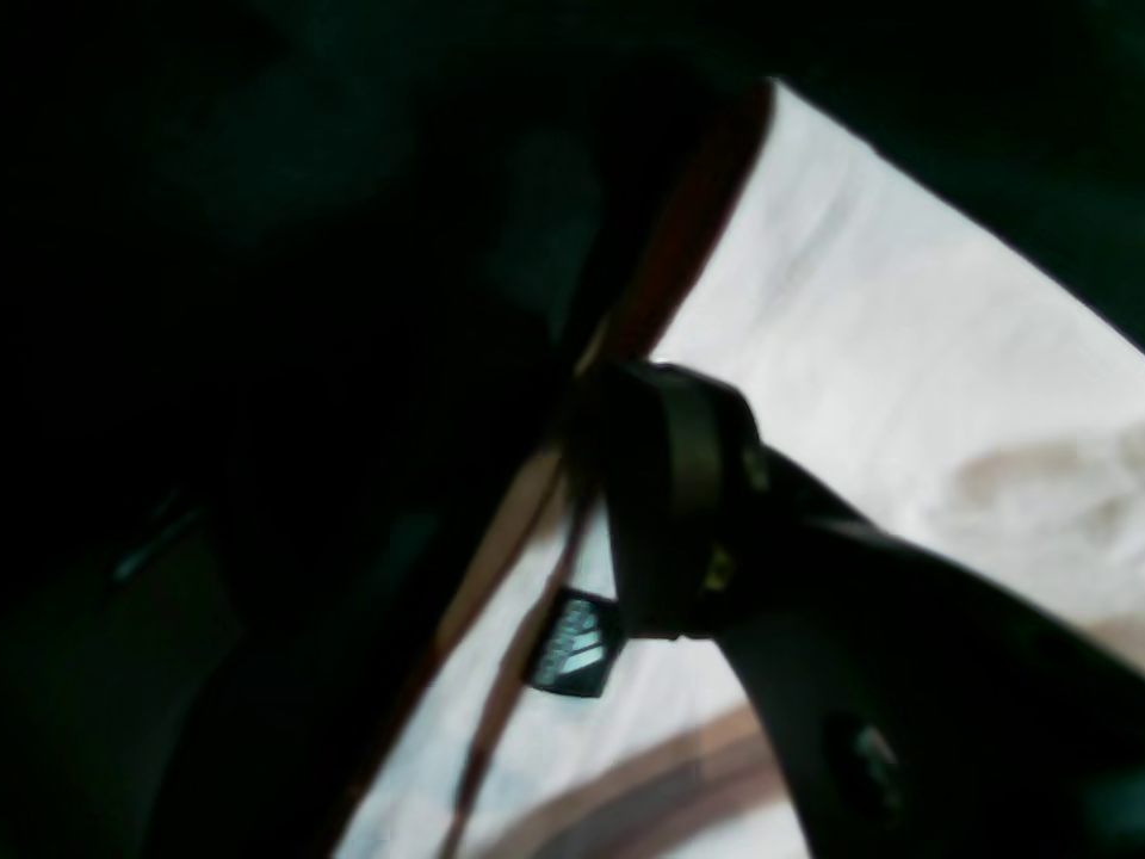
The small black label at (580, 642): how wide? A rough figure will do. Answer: approximately 1 centimeter
